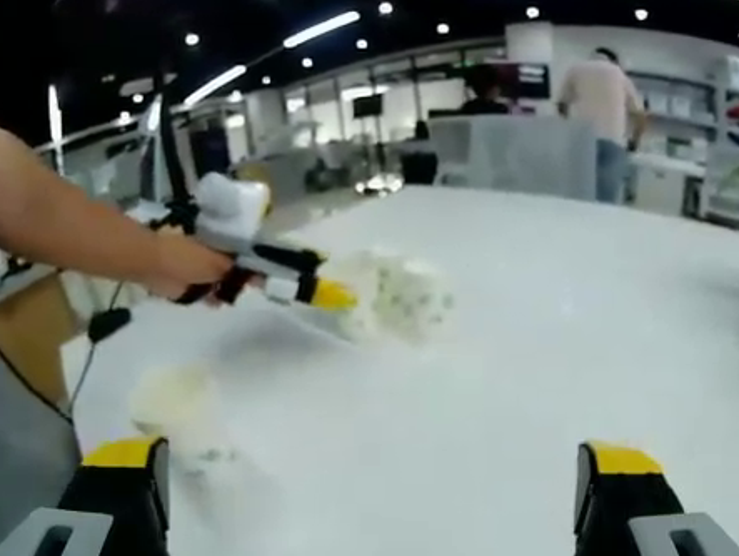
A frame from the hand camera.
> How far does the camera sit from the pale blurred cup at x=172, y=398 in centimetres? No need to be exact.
21 cm
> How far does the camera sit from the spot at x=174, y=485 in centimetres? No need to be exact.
22 cm
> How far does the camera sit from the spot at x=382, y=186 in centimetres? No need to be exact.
515 cm
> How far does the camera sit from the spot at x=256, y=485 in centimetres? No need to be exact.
23 cm
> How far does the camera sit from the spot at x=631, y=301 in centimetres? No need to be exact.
39 cm
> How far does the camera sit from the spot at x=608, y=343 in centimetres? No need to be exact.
32 cm
